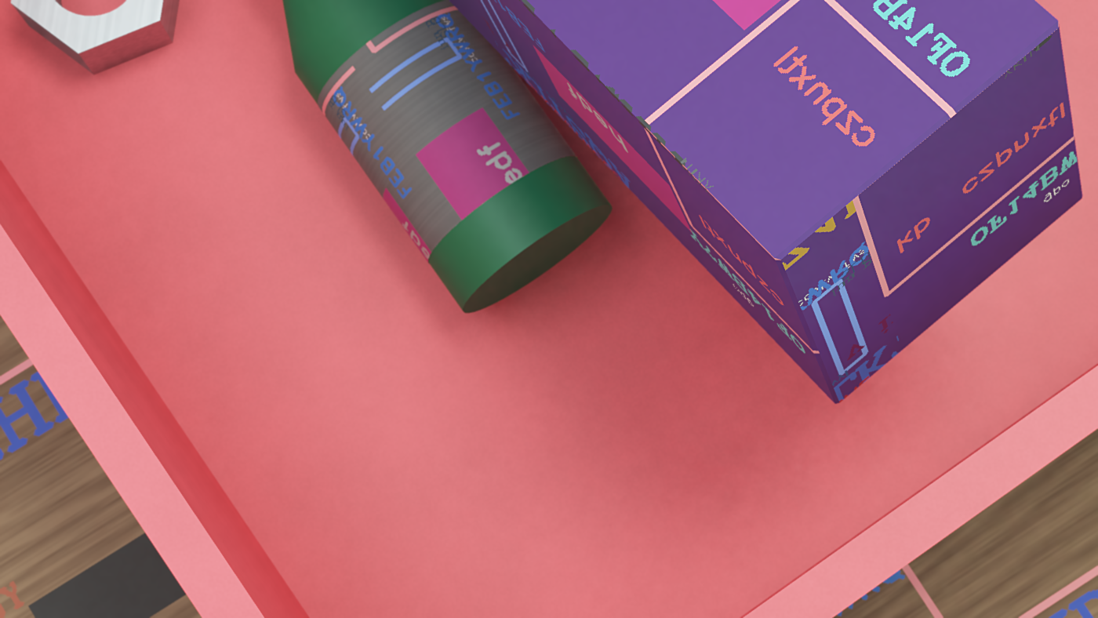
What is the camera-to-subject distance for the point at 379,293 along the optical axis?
60.4 cm

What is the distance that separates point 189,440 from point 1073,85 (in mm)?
247

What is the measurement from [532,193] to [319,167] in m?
0.074

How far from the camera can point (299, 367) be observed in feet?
1.971

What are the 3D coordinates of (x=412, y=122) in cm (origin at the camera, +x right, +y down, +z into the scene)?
(-3.3, -4.5, 56.6)

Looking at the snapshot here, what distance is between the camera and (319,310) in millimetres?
603

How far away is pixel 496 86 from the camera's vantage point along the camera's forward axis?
57.2cm

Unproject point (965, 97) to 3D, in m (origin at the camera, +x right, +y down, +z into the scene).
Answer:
(0.078, -0.040, 0.440)

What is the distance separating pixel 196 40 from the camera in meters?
0.616

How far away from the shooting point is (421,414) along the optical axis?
59.8cm

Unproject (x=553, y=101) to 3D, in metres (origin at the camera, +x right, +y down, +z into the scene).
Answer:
(0.001, -0.048, 0.540)

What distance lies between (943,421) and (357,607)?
15.6 cm

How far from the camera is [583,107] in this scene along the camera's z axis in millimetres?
508

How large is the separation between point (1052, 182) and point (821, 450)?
0.129 metres

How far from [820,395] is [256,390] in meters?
0.144

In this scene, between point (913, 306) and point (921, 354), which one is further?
point (921, 354)

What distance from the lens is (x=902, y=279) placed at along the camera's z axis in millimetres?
476

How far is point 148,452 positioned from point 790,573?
0.185 metres

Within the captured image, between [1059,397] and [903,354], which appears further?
[903,354]

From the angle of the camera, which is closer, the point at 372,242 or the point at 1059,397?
the point at 1059,397

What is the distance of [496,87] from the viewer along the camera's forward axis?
22.51 inches
